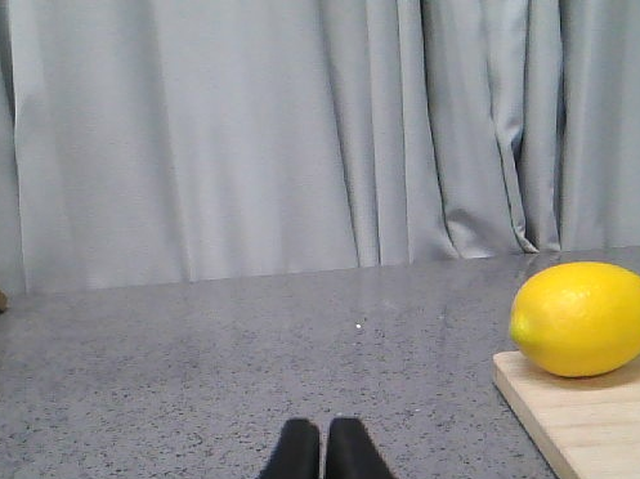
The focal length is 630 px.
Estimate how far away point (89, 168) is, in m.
0.696
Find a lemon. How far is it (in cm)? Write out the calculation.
Location: (585, 316)
Edges: (583, 262), (583, 375)
Span in pixels = 375 - 262 = 113 px
Actual span ~ 6.5 cm
Distance = focal length * actual span / span in pixels = 630 * 6.5 / 113 = 36.2 cm
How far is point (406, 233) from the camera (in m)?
0.728
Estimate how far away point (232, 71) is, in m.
0.687
